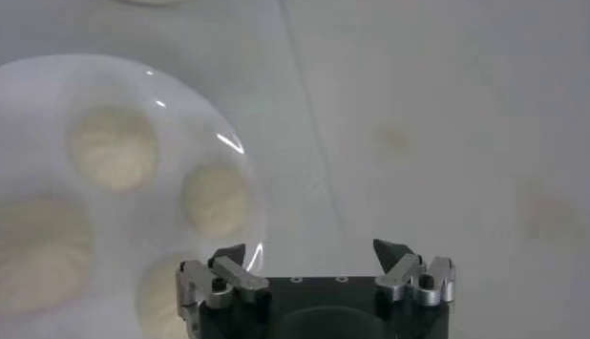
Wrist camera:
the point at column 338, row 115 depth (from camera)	23 inches
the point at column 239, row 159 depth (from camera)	17 inches
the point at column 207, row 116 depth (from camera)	16 inches
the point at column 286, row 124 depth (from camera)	23 inches
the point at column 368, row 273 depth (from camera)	23 inches
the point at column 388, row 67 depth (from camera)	21 inches
